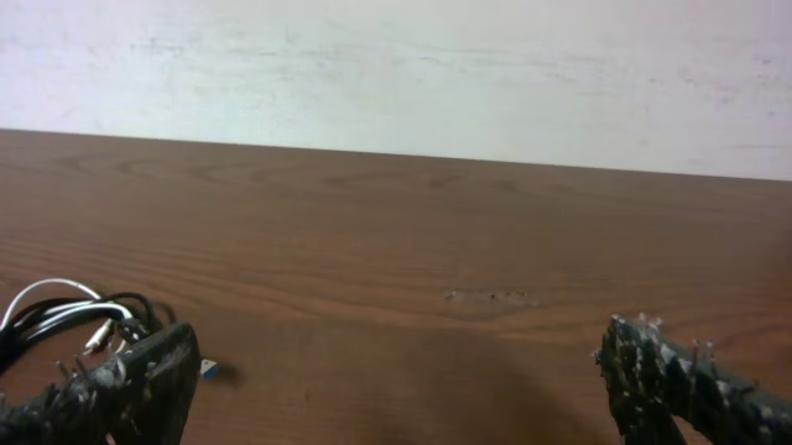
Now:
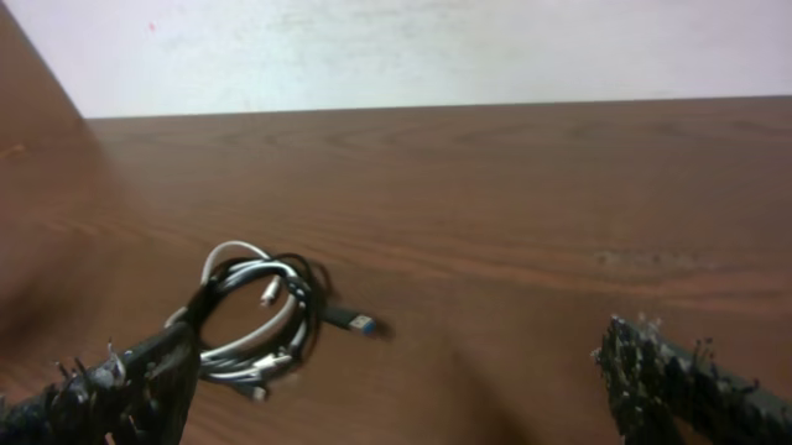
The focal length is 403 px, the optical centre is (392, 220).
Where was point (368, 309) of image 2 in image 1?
[215, 353]
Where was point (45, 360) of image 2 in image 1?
out of view
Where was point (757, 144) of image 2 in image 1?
[569, 203]
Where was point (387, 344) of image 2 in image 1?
[235, 389]
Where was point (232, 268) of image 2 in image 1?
[48, 312]
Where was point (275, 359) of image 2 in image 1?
hidden
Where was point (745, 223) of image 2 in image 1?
[559, 267]
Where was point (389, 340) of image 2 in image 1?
[237, 385]
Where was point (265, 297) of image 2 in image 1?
[90, 344]
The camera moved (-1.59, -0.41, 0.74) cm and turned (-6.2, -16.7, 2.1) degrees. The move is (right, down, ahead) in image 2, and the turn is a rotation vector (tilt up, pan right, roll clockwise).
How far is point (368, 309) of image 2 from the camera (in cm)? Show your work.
In image 1: (215, 353)
Lens distortion: small
With the camera's turn undone = (215, 353) rotated by (6.2, 16.7, -2.1) degrees = (349, 302)
Parallax in x = 349 − 368 = -19 px
Pixels from centre = 349 − 392 = -43 px
Depth = (focal length × move right − pixels from centre × move ahead) / parallax = (403 × (-1.59) − (-43) × 0.74) / (-19) = (-640.77 − (-31.82)) / (-19) = -608.95 / (-19) = 32.1 cm
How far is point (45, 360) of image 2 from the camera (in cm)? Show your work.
In image 1: out of view, so can't triangulate
Depth ≈ 34.4 cm
